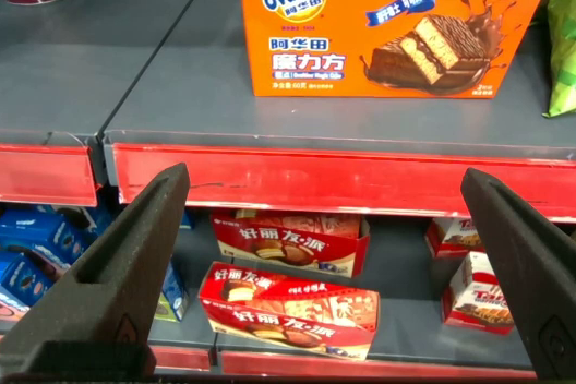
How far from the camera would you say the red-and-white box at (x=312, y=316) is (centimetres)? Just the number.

47.5

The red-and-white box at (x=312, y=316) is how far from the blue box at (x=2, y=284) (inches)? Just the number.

16.7

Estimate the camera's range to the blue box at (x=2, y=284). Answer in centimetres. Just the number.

48.4

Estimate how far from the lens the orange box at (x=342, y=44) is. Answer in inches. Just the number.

9.3

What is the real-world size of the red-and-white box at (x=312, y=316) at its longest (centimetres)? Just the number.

24.3

